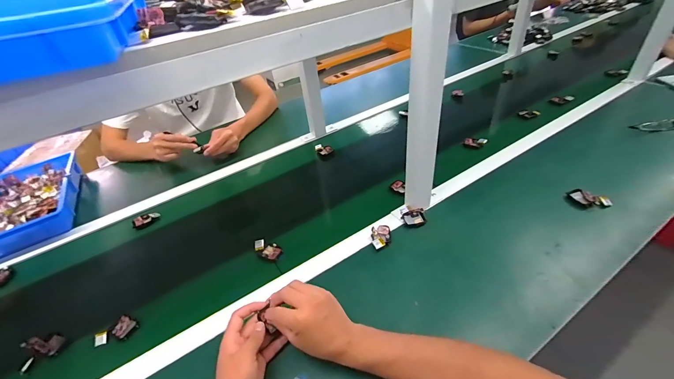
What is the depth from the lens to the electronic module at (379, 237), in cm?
61.4
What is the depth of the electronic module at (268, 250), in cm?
62.7
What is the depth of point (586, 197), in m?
0.622
